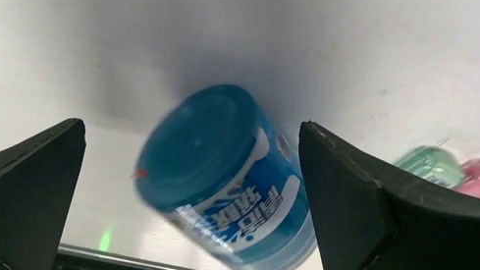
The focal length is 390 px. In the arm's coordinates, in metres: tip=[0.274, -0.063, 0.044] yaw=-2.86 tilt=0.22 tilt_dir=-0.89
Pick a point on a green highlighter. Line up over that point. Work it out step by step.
Green highlighter: at (434, 164)
Going straight down, the gripper lands at: (200, 67)
Error right in the picture ≈ 0.118 m
Error up in the picture ≈ -0.043 m
Picture right, in the arm's axes = (cos(yaw), sin(yaw)) = (cos(-2.86), sin(-2.86)) = (-0.961, -0.278)
Picture up, in the arm's axes = (-sin(yaw), cos(yaw)) = (0.278, -0.961)
Move = error right × picture right + error up × picture up = 0.118 × (-0.961, -0.278) + (-0.043) × (0.278, -0.961) = (-0.125, 0.009) m
New position = tip + move = (0.274, -0.063) + (-0.125, 0.009) = (0.149, -0.054) m
Length of the move = √((-0.125)² + 0.009²) = 0.125 m
Lined up already (within 0.02 m)? 0.125 ≥ 0.02, so no
